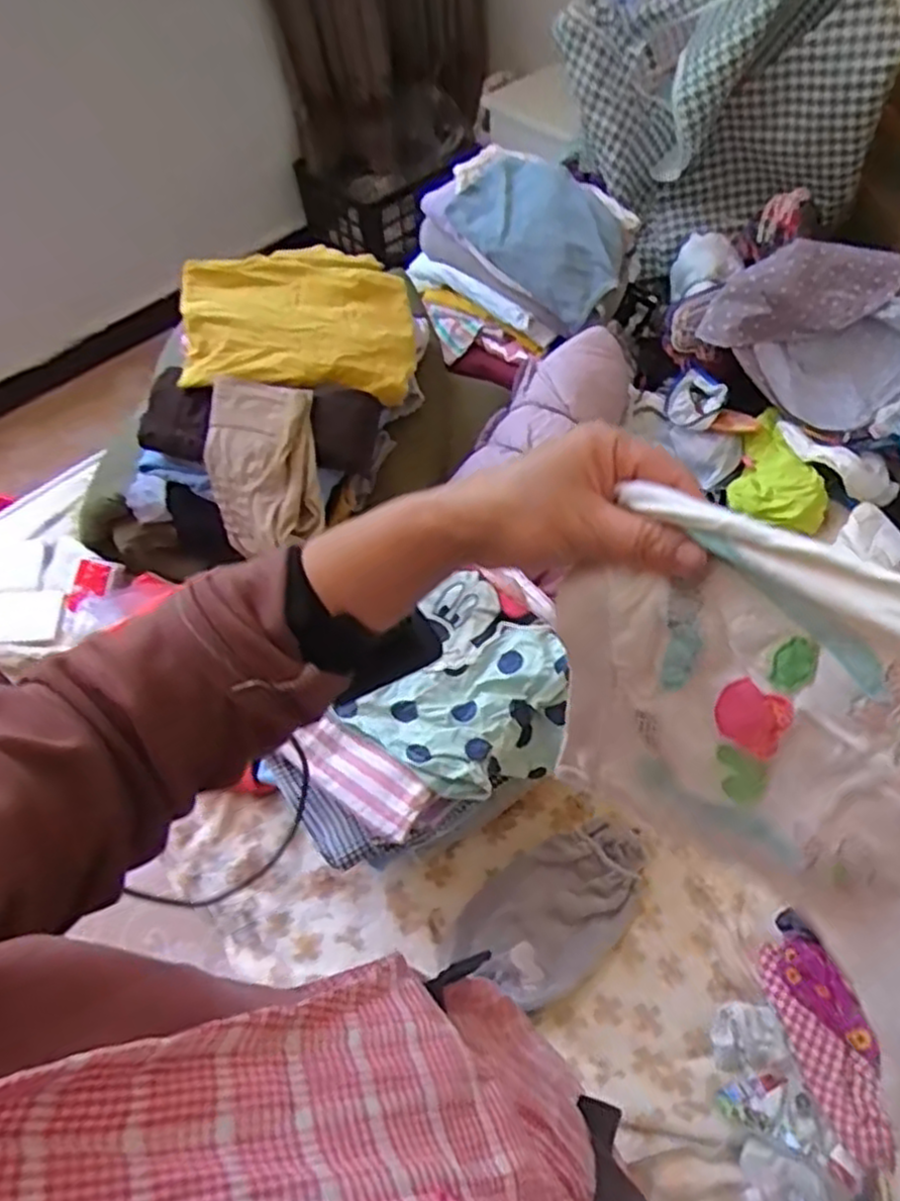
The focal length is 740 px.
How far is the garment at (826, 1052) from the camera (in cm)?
73.9
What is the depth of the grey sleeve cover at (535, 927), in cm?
81.5
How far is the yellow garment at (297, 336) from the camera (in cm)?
97.3
